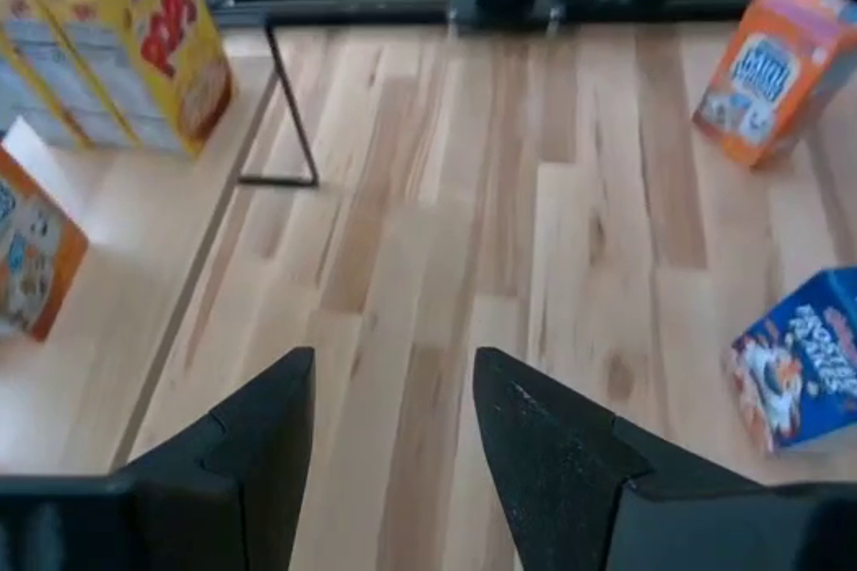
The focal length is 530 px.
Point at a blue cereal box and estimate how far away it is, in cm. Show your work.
Position in the image: (798, 357)
Edges: (791, 294), (837, 428)
Apparent span = sqrt((837 - 791)**2 + (428 - 294)**2) = 142 px
Actual span ~ 7.5 cm
Depth = focal length * actual span / apparent span = 530 * 7.5 / 142 = 28.0 cm
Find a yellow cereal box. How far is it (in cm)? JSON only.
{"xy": [138, 25], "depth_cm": 28.3}
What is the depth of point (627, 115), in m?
0.505
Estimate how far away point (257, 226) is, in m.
0.509
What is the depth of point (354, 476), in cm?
38.0
